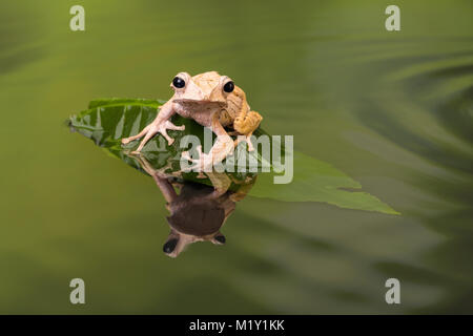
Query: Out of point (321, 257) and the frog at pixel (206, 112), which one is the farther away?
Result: frog at pixel (206, 112)
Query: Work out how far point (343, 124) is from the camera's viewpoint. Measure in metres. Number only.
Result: 0.434
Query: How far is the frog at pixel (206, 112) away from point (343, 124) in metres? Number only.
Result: 0.082
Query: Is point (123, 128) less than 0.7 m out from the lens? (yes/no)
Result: yes
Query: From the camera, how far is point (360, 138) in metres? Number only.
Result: 0.417
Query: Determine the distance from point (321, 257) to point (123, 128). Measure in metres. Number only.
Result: 0.126
